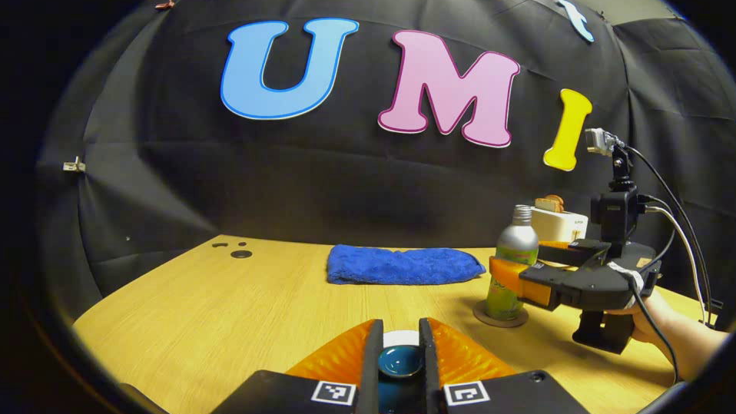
Operator: Is the spot at pixel column 486, row 367 further back in the scene than the spot at pixel column 584, row 224? Answer in JSON.
Robot: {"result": false}
Operator: Would you say the spot at pixel column 397, row 226 sits under 1100 mm away from the camera? Answer in JSON.
Robot: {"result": true}
Operator: Which one is more distant from the lens: the spot at pixel column 300, row 220 or the spot at pixel column 300, row 286? Answer in JSON.
Robot: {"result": "spot at pixel column 300, row 220"}
Operator: The spot at pixel column 403, row 167 — depth (mm)? Answer in JSON.
Robot: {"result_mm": 586}
Operator: What's the z-distance of the spot at pixel column 411, row 44 from the camera (mm)? Answer in JSON.
Robot: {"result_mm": 473}
Operator: Distance from the spot at pixel column 397, row 226 to the spot at pixel column 486, row 367 (mm)? Answer in JSON.
Robot: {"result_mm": 567}
